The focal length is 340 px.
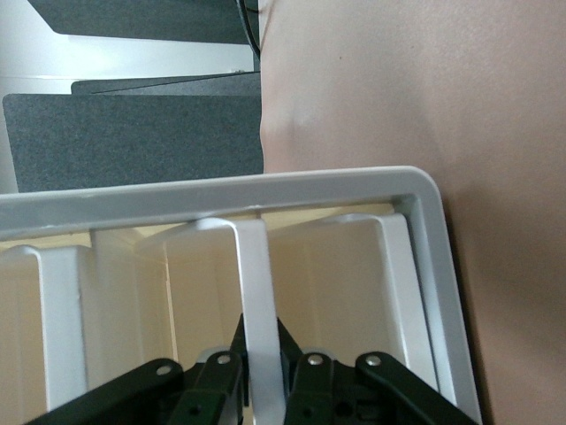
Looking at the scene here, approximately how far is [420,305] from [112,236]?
0.13m

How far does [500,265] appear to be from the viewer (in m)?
0.13

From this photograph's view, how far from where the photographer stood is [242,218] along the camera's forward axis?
13.4cm

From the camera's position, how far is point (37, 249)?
115 mm

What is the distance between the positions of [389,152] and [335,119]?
0.08m

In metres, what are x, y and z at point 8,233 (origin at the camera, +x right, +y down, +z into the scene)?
(-0.087, 0.005, 0.107)

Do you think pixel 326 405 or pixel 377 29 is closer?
pixel 326 405

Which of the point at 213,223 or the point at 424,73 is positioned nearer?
the point at 213,223

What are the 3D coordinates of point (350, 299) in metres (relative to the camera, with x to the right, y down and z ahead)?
(0.031, 0.039, 0.162)

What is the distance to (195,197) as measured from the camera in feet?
0.40

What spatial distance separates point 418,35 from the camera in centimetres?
16.7

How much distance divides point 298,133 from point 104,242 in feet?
0.88

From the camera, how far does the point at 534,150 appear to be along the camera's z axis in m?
0.12

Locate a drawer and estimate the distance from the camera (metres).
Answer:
(257,293), 0.129 metres

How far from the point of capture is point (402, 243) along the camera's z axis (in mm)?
152

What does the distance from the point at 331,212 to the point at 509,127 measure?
7.6cm

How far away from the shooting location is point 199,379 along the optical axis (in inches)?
4.18

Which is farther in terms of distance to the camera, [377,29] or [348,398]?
[377,29]
